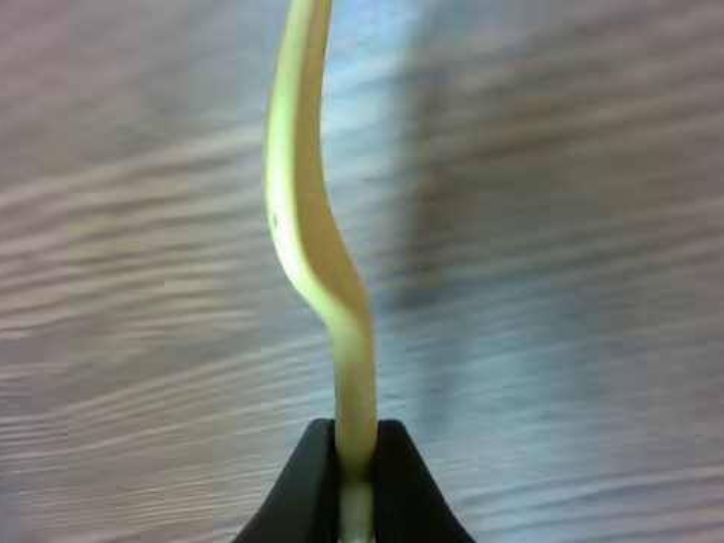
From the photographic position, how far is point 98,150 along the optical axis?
0.16 metres

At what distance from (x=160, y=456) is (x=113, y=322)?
2.60 inches

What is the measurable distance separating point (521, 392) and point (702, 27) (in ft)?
0.39

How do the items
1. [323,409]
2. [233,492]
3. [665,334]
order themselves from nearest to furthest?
[665,334] < [323,409] < [233,492]

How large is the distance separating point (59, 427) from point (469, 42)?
0.23 metres

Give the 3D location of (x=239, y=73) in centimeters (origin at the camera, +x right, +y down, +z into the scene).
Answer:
(-3.7, -5.9, 14.4)

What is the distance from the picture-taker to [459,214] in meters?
0.15

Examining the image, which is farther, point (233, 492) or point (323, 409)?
point (233, 492)

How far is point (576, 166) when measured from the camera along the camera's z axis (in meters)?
0.14

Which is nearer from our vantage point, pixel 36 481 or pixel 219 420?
pixel 219 420

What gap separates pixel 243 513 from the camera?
0.713 feet

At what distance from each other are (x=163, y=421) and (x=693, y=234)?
8.00 inches

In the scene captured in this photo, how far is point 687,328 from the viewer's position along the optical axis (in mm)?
155

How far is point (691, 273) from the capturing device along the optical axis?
14.9cm

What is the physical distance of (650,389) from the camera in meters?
0.17

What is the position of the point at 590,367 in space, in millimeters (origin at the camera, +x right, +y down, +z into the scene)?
(77, 32, 166)

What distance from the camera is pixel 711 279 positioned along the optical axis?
148mm
